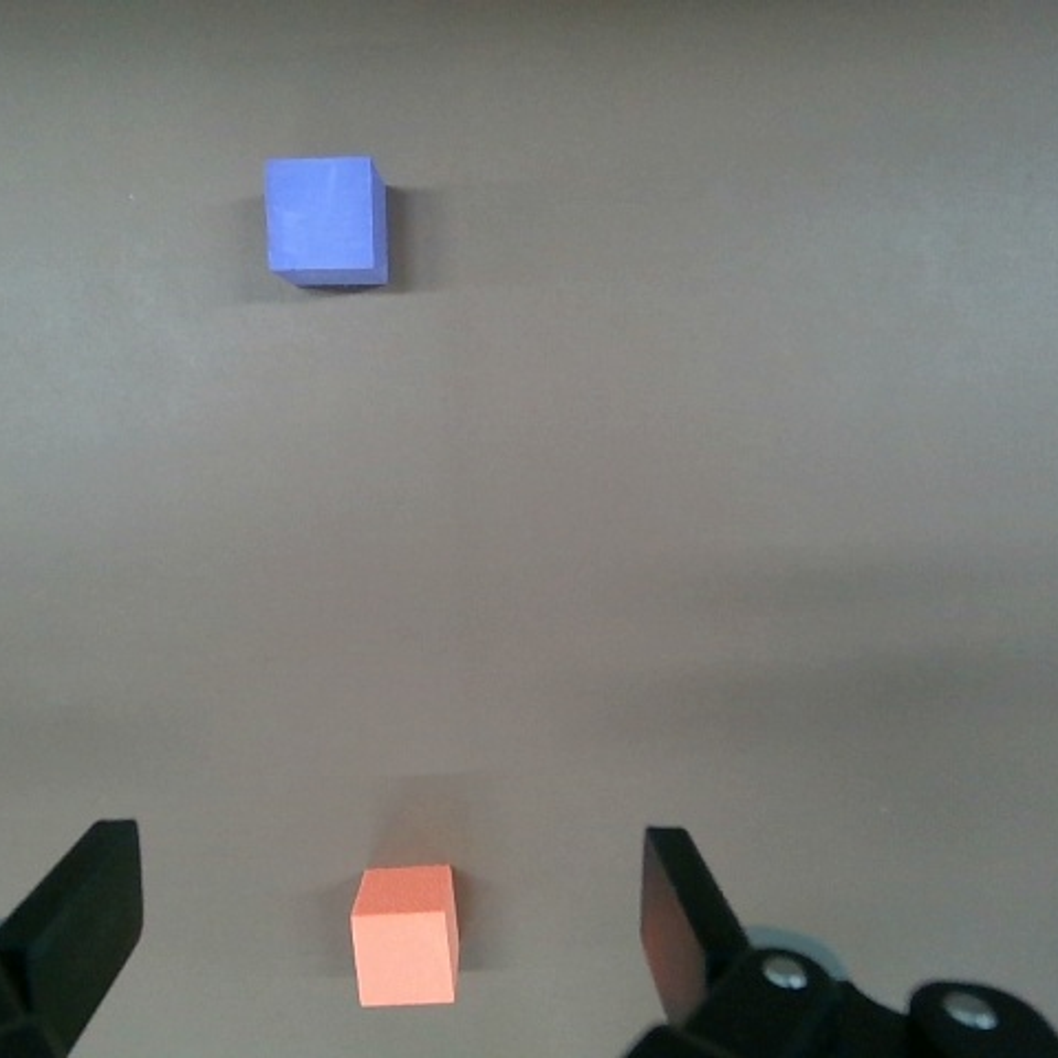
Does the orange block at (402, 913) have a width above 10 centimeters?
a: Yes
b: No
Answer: b
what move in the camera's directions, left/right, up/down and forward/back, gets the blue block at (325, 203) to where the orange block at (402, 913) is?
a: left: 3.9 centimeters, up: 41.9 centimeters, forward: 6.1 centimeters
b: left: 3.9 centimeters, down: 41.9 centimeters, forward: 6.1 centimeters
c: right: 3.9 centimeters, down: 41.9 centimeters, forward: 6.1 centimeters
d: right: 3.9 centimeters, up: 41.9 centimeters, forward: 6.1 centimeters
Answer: c
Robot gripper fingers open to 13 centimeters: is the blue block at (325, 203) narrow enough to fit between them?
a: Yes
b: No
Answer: a
